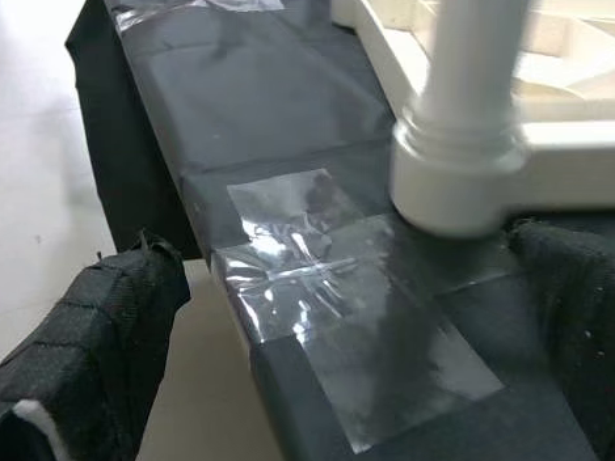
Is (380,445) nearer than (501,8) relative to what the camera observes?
Yes

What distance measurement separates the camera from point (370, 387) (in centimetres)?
17.4

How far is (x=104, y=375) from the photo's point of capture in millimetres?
71

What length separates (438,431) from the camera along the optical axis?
0.161 m

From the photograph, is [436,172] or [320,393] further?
[436,172]

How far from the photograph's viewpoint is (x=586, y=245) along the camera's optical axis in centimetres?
8.6

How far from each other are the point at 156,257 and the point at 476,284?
154mm

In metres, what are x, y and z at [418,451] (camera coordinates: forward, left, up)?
(0.156, -0.032, -0.063)

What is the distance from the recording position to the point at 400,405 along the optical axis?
169 millimetres

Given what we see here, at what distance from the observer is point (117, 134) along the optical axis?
2.655 feet

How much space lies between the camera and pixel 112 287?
0.078 meters

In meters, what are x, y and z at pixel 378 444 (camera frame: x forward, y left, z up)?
(0.158, -0.020, -0.062)

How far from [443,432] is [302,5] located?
501 mm

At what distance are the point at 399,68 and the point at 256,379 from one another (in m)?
0.219

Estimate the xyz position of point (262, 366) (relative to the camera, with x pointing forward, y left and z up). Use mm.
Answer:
(186, 15, -46)

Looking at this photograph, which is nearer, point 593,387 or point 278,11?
point 593,387

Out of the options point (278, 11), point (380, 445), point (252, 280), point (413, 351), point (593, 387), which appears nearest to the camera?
point (593, 387)

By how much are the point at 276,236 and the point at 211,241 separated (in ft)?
0.094

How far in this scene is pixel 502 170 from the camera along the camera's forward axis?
0.235 m

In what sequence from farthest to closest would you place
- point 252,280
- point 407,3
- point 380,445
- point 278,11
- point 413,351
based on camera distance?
point 278,11
point 407,3
point 252,280
point 413,351
point 380,445

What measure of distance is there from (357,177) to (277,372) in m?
0.130

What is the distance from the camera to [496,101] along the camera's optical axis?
0.225 m

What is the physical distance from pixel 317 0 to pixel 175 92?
10.85 inches
